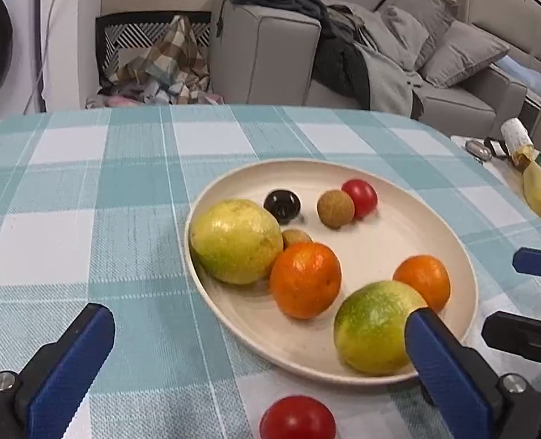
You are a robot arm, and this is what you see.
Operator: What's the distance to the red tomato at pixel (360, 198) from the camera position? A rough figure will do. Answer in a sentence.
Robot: Its depth is about 26 cm.
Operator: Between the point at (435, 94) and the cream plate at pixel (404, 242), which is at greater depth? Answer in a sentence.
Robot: The point at (435, 94) sits farther back.
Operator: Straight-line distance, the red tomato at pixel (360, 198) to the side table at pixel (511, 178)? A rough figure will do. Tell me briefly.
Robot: roughly 64 cm
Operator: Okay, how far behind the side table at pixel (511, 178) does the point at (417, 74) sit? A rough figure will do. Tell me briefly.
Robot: Looks like 51 cm.
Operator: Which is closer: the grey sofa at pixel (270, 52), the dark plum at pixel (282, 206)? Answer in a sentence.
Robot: I'd say the dark plum.
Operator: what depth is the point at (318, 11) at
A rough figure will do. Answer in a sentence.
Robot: It's roughly 87 cm from the lens.
